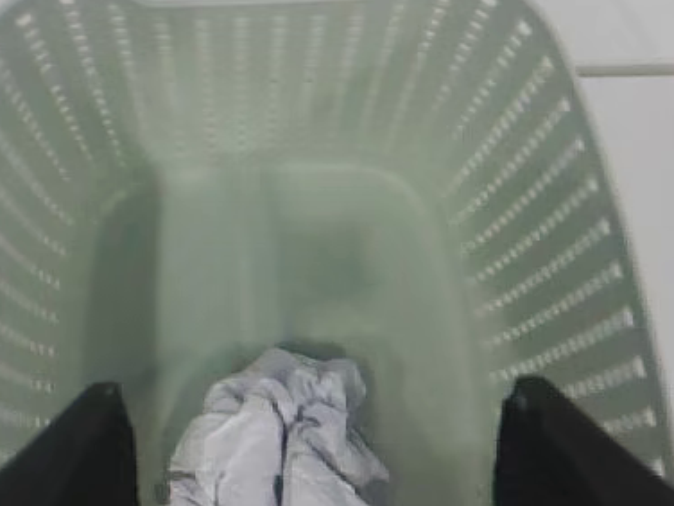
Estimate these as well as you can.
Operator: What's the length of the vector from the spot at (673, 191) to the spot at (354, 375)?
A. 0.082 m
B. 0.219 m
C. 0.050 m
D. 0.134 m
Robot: D
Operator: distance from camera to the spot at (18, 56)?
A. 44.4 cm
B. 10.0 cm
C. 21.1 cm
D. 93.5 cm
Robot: C
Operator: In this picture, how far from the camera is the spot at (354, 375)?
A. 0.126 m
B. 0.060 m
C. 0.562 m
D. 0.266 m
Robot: D
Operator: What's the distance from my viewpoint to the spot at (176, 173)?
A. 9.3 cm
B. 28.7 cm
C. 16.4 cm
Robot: B
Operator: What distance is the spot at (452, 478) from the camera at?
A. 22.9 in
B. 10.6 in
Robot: B
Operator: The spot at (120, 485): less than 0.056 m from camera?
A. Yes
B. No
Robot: B
